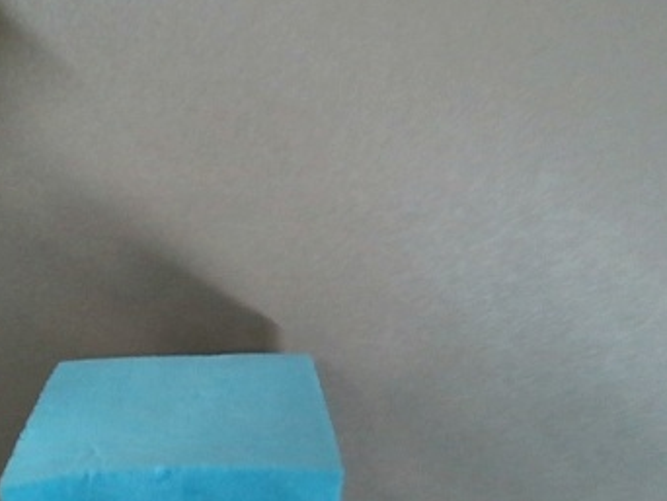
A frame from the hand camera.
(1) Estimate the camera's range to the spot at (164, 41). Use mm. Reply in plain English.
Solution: Looking through the camera, the spot at (164, 41) is about 178mm away.
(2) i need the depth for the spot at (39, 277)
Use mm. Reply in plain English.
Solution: The image puts the spot at (39, 277) at a depth of 184mm.
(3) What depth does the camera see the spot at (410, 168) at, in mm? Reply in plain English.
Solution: The spot at (410, 168) is at a depth of 193mm.
